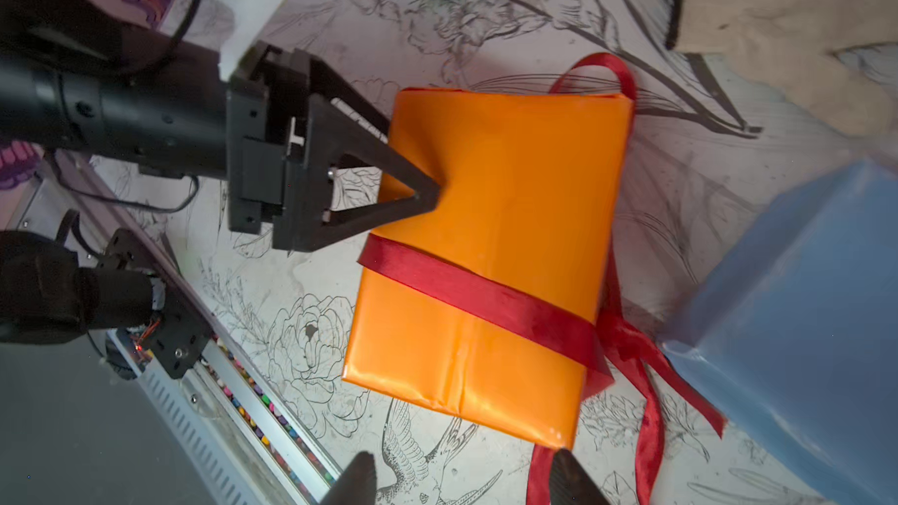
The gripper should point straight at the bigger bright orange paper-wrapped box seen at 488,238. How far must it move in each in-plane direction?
Move the gripper 14 mm to the right and 26 mm up.
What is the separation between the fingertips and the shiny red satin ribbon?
roughly 97 mm
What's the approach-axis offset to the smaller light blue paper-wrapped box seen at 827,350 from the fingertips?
73 mm along the approach axis.
